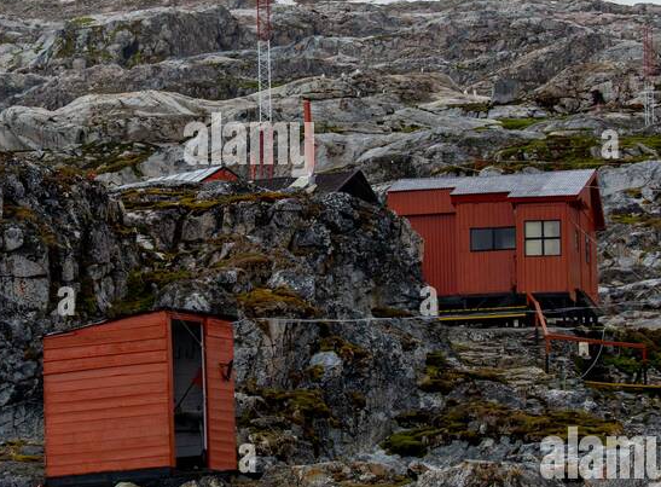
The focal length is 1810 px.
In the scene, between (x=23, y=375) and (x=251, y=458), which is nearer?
(x=251, y=458)

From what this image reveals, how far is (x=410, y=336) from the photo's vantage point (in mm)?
47838

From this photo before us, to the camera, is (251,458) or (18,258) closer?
(251,458)

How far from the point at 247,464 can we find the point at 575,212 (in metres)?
19.6

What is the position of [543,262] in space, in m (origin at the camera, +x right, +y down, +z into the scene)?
(6.11, 0.55, 52.32)

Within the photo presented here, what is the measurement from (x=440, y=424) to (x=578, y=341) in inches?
296

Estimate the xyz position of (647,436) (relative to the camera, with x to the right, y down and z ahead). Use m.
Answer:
(6.10, 3.72, 35.25)

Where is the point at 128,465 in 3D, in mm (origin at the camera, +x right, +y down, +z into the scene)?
(-3872, 4265, 34624)

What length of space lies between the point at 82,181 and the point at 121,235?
2.10 m

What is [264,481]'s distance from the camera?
3456 cm

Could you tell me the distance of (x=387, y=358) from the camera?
1753 inches

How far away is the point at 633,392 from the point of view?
45.1 meters

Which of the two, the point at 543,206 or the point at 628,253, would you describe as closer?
the point at 543,206

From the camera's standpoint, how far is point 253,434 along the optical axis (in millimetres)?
39477

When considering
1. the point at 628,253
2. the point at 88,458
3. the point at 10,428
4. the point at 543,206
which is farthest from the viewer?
the point at 628,253

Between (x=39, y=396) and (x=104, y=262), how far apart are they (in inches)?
241

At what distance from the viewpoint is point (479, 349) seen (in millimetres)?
49091

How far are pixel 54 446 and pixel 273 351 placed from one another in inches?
379

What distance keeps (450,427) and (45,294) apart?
1178 cm

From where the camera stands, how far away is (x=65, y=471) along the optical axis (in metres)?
34.9

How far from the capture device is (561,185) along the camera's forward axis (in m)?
53.0

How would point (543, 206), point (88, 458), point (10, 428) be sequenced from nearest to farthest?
point (88, 458)
point (10, 428)
point (543, 206)

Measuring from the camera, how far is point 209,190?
61757mm
